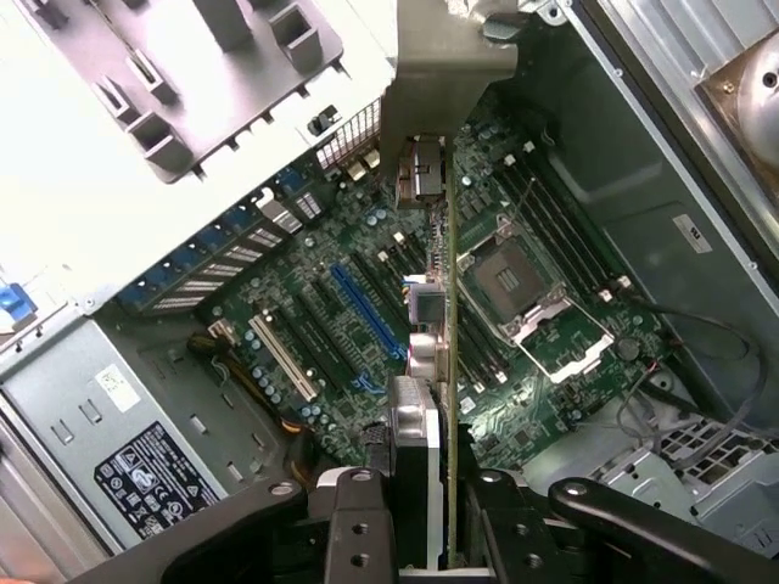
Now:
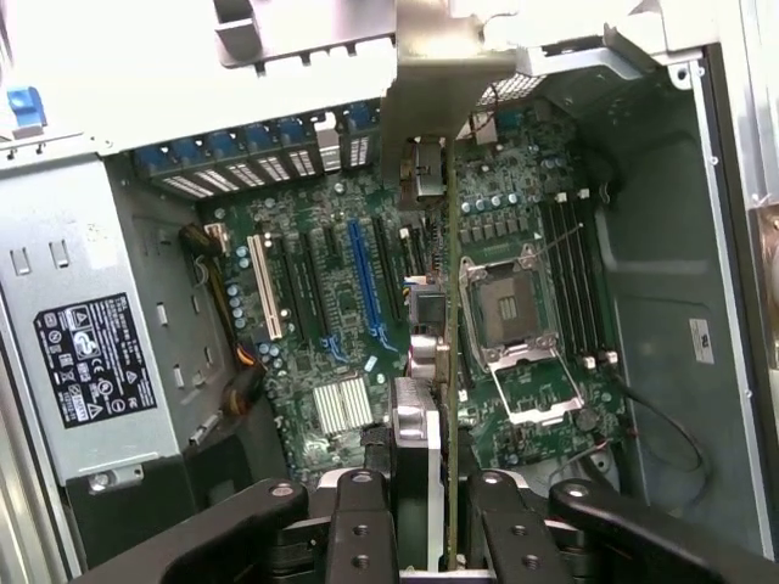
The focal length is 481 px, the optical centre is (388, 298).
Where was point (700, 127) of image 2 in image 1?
[592, 49]
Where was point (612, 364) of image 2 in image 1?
[628, 287]
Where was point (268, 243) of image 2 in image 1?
[269, 318]
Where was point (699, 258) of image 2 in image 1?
[653, 161]
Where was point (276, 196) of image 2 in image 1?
[259, 274]
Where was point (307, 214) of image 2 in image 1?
[292, 277]
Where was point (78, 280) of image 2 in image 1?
[115, 427]
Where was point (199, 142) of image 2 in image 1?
[167, 264]
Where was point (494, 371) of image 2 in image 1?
[520, 342]
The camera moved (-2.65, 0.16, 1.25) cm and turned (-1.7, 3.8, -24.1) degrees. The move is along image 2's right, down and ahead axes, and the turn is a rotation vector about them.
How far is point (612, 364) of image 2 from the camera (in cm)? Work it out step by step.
In image 1: (628, 287)
Lens distortion: small
With the camera's turn undone = (628, 287) rotated by (1.7, -3.8, 24.1) degrees = (577, 363)
Disparity in x = 577 - 612 = -35 px
Pixels from centre = 577 - 388 = 189 px
Depth = (focal length * move right - pixels from centre * move ahead) / disparity = (481 * (-2.65) - 189 * 1.25) / (-35) = (-1274.65 - 236.25) / (-35) = -1510.9 / (-35) = 43.2 cm
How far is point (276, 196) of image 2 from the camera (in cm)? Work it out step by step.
In image 1: (259, 274)
Lens distortion: small
With the camera's turn undone = (259, 274) rotated by (1.7, -3.8, 24.1) degrees = (249, 201)
Disparity in x = 249 - 276 = -27 px
Pixels from centre = 249 - 388 = -139 px
Depth = (focal length * move right - pixels from centre * move ahead) / disparity = (481 * (-2.65) - (-139) * 1.25) / (-27) = (-1274.65 - (-173.75)) / (-27) = -1100.9 / (-27) = 40.8 cm
